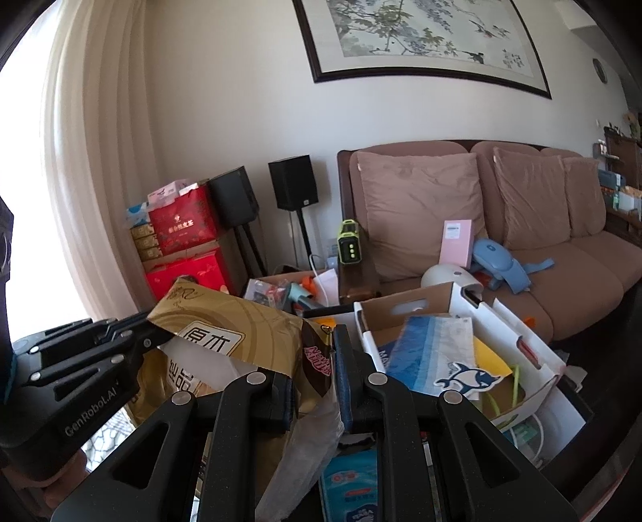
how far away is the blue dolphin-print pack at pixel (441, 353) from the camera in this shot I'd estimate 9.3 inches.
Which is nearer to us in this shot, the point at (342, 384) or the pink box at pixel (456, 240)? The point at (342, 384), it seems.
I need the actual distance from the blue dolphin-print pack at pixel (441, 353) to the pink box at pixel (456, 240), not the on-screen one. approx 26.7 inches
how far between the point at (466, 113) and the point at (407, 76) Approximately 15.0 inches.
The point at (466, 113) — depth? 38.0 inches, roughly.
